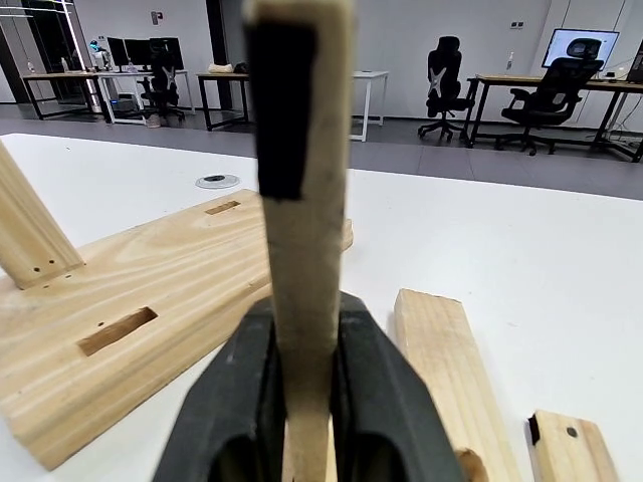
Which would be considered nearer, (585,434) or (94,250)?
(585,434)

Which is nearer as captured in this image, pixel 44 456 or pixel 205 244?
pixel 44 456

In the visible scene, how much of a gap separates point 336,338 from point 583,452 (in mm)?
158

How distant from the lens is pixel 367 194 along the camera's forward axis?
1.414 ft

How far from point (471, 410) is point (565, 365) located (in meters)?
0.10

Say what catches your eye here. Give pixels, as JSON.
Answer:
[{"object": "short crossbar", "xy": [301, 119]}]

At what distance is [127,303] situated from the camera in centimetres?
18.2

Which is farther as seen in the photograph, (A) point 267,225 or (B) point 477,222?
(B) point 477,222

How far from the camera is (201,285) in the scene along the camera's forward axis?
19.5 cm

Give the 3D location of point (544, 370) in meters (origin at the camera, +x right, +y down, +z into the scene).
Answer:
(0.142, 0.065, 0.190)

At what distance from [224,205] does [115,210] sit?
0.18 metres

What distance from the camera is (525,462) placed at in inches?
5.74

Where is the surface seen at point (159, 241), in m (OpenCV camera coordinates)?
(-0.124, -0.019, 0.241)

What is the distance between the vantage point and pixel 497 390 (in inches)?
7.03

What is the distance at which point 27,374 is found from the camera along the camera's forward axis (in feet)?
0.47

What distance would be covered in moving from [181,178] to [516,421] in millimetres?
495

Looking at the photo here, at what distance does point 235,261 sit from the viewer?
21.7 cm

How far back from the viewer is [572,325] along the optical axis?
221 millimetres
